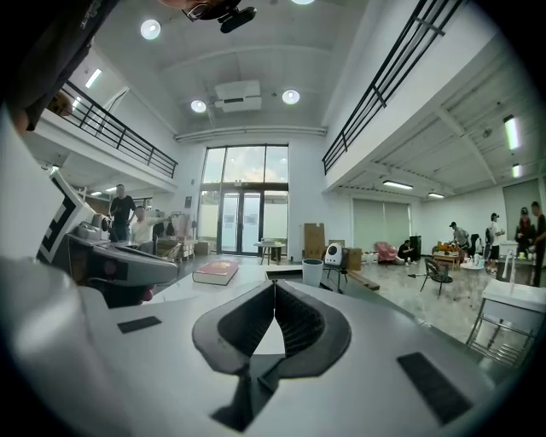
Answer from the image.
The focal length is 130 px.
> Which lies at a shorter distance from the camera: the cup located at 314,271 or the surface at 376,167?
the cup located at 314,271
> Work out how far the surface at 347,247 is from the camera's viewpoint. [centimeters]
403.7 cm
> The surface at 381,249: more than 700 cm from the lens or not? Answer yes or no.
no
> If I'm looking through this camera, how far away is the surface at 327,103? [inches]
128.6 in
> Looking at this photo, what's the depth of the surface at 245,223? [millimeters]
4538 mm
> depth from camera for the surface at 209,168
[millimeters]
4767 mm
